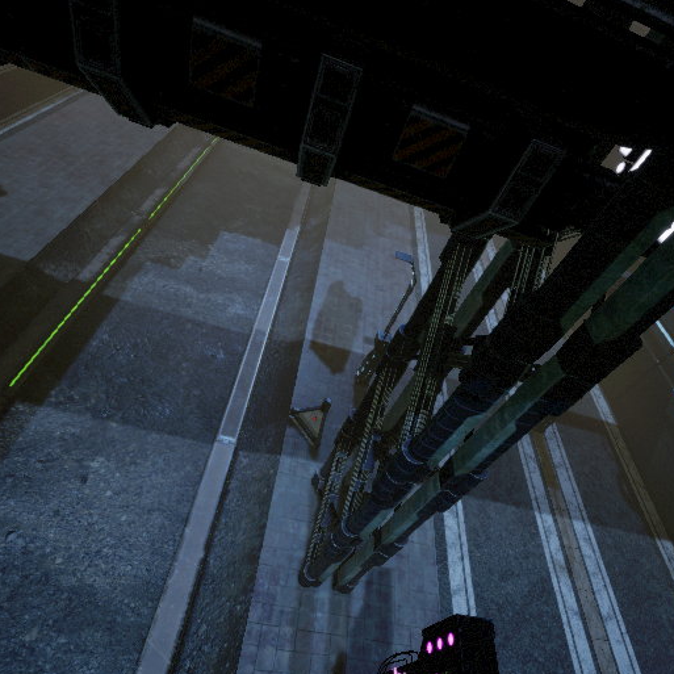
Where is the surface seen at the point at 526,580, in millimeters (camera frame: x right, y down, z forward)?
(5689, 7270, 12475)

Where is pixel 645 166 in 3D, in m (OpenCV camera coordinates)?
(2.37, -1.31, 3.13)

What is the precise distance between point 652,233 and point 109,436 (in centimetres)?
1395

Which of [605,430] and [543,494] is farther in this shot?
[605,430]

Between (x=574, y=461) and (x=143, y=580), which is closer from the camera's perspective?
(x=143, y=580)

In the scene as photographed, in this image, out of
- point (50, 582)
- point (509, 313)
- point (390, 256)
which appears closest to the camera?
point (509, 313)

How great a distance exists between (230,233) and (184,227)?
2.18 metres

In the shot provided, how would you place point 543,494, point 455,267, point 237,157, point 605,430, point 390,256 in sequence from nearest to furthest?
point 455,267 < point 543,494 < point 605,430 < point 390,256 < point 237,157

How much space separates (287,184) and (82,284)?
14988mm

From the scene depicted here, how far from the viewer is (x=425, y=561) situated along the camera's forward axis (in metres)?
12.0

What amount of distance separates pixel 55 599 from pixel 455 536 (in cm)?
1048

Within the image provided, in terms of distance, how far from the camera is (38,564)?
410 inches

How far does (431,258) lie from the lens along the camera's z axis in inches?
939

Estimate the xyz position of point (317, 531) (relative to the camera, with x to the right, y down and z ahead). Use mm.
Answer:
(-473, 4807, 10500)

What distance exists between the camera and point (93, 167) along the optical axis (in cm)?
2003

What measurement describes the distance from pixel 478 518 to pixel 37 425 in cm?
1368

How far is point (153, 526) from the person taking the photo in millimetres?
11632

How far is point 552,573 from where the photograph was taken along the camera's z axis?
12.9 metres

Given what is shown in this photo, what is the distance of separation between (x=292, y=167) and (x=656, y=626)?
1143 inches

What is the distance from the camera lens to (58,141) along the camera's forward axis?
67.6ft

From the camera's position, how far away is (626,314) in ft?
12.9

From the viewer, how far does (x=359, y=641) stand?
1021 centimetres

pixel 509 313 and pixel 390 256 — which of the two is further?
pixel 390 256
